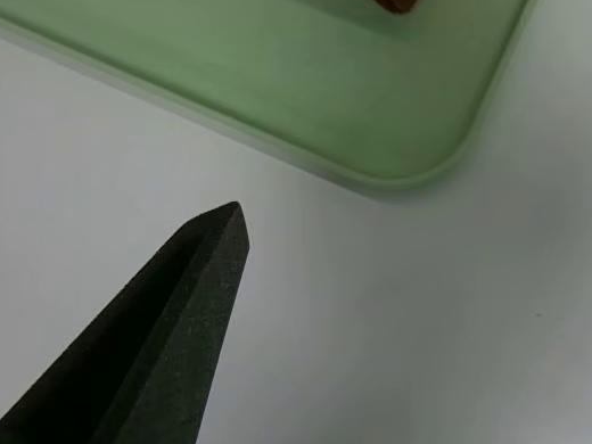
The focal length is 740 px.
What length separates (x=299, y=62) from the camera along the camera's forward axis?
0.992 feet

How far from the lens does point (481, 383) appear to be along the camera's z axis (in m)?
0.264

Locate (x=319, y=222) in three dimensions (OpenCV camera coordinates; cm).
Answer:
(1.0, 0.0, 29.1)

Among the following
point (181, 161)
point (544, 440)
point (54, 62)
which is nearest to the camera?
point (544, 440)

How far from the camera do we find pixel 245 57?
0.309 metres

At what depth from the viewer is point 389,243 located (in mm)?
282

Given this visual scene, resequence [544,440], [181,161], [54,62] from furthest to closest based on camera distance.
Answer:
[54,62]
[181,161]
[544,440]

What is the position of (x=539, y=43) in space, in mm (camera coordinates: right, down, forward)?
(94, -70, 279)

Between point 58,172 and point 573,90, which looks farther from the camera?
point 58,172

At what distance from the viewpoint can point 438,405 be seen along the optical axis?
0.877ft

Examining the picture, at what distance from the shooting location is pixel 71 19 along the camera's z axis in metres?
0.331

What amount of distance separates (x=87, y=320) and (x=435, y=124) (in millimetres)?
156

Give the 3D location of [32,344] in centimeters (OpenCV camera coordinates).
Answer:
(-10.0, 4.8, 31.4)

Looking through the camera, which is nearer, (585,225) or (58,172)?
(585,225)

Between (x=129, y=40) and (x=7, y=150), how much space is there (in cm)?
6.6

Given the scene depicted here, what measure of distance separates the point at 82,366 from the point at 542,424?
0.209 m

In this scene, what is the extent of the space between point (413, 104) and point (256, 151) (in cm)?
6.5

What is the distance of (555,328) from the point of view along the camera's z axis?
0.260 m

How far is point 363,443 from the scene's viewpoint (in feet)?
0.895

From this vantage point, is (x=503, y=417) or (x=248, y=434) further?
(x=248, y=434)

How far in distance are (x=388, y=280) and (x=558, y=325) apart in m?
0.066

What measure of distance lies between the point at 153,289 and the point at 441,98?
205 millimetres

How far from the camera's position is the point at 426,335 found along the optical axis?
273mm
